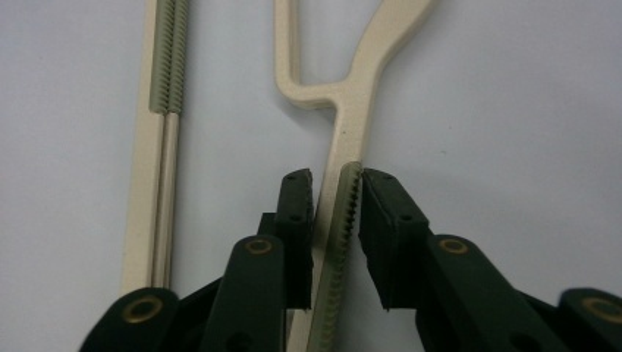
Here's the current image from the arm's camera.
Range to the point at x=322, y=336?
9.0 centimeters
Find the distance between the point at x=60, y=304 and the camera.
13.7 centimeters
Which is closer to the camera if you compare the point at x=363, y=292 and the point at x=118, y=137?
The point at x=363, y=292
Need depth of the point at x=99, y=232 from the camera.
13.8 centimeters
